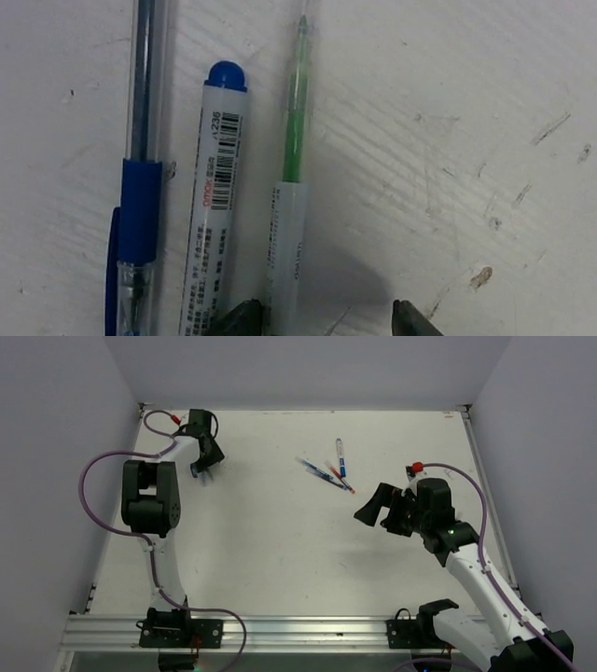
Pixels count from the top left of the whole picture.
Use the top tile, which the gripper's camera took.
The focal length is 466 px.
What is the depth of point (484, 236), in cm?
15.6
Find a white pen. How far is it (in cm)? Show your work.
Position in the image: (209, 229)
Edge pixels: (192, 202), (232, 206)
Apparent size = √((232 − 192)² + (206 − 202)²) = 40 px
Physical size ≈ 1.1 cm
Distance = focal length × physical size / apparent size = 466 × 1.1 / 40 = 12.8 cm
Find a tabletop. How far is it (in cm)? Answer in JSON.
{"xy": [542, 122], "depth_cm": 14.9}
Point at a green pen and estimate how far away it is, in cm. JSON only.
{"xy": [287, 146], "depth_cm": 13.9}
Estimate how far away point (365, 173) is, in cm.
14.5
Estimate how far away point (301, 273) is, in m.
0.150
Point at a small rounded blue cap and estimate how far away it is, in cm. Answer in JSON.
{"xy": [225, 74], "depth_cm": 12.3}
